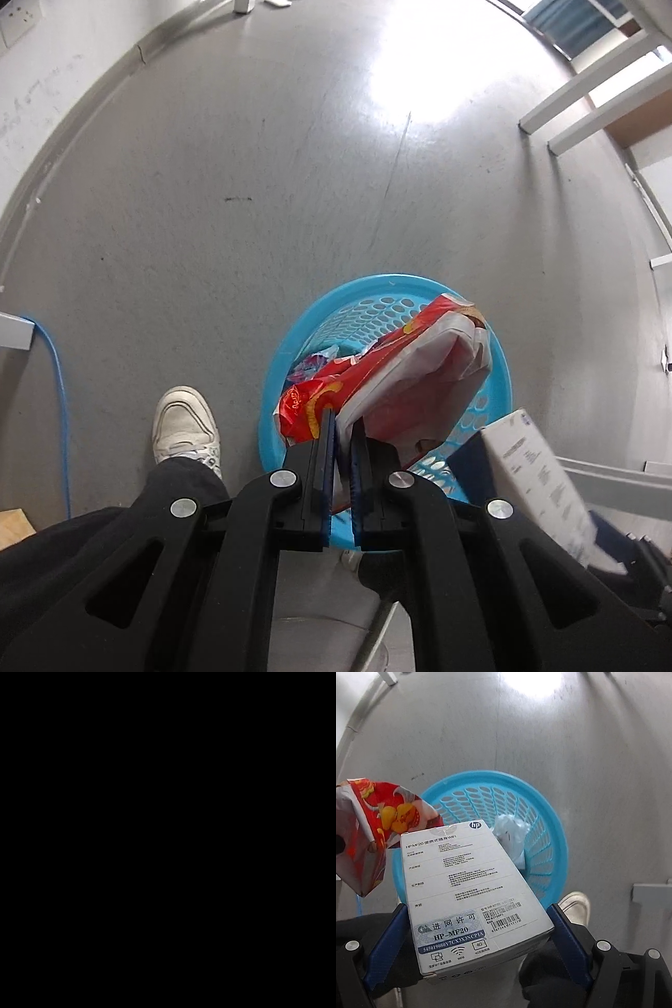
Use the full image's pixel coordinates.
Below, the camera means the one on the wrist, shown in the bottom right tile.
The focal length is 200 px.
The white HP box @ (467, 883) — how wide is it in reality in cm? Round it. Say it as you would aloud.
eight centimetres

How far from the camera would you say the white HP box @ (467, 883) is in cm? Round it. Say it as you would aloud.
thirteen centimetres

